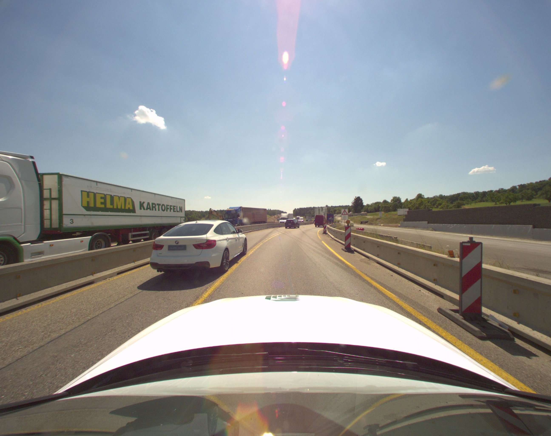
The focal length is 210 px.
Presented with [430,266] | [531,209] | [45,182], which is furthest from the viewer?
[531,209]

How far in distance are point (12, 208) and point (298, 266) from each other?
372 inches

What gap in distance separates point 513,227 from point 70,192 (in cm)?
4973

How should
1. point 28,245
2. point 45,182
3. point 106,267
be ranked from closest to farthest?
point 106,267 → point 28,245 → point 45,182

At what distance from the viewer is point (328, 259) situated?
7.88m

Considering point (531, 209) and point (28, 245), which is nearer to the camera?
point (28, 245)

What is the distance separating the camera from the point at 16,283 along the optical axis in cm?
374

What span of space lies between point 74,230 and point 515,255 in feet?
89.4

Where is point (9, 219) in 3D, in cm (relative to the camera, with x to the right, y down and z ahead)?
(-861, 10, 657)

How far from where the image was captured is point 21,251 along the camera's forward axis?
690cm

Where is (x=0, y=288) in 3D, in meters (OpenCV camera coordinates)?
(-4.78, 1.21, 3.53)

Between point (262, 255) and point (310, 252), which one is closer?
point (262, 255)

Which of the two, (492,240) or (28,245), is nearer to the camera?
(28,245)

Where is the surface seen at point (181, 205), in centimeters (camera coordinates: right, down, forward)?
(-887, -104, 1865)

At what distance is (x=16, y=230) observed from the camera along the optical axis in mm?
6769

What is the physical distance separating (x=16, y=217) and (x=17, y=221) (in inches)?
4.4

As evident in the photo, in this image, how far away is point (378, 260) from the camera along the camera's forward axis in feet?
23.2

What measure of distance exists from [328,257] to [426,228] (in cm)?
5106

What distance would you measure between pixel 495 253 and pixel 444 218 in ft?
111

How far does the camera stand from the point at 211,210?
5179 centimetres

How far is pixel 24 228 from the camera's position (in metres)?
6.98

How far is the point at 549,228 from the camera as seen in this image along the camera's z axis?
26985 millimetres

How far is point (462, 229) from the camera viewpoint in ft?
130
